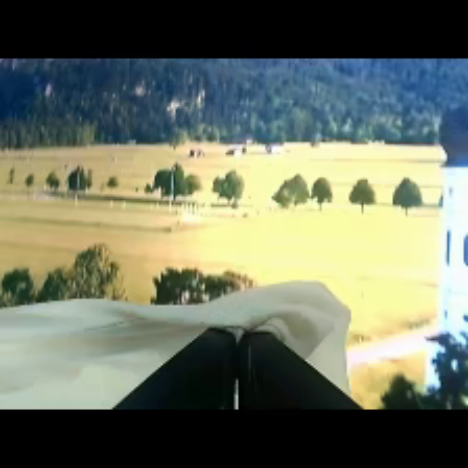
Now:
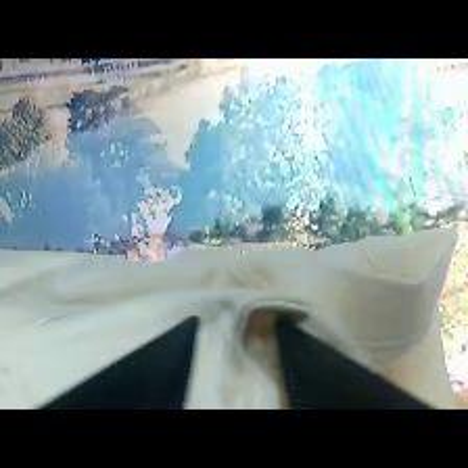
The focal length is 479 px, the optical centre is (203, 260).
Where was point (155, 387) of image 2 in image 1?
on the gripper
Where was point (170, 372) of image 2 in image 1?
on the gripper
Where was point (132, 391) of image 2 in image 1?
on the gripper
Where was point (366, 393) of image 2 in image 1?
on the gripper
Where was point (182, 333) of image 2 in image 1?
on the gripper
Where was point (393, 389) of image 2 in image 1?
on the gripper
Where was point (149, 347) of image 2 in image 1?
on the gripper
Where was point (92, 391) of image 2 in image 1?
on the gripper
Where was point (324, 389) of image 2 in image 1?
on the gripper
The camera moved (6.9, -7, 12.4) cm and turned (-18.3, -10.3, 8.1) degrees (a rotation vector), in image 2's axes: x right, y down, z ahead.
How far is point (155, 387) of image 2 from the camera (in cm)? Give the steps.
Match in image 1: it moves with the camera, so can't triangulate
Depth ≈ 11.1 cm
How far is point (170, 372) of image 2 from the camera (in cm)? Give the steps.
Match in image 1: it moves with the camera, so can't triangulate
Depth ≈ 12.2 cm
